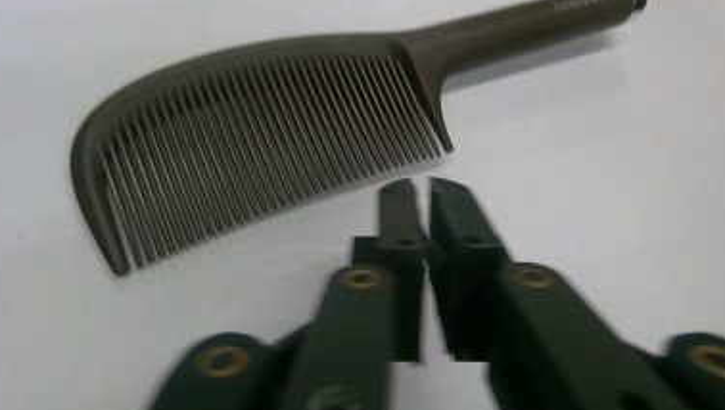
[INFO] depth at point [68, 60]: 12.5 centimeters
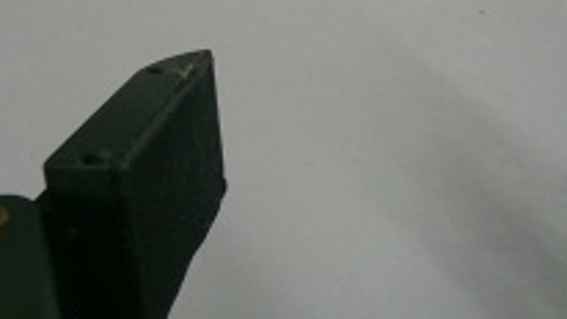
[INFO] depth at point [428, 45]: 16.9 centimeters
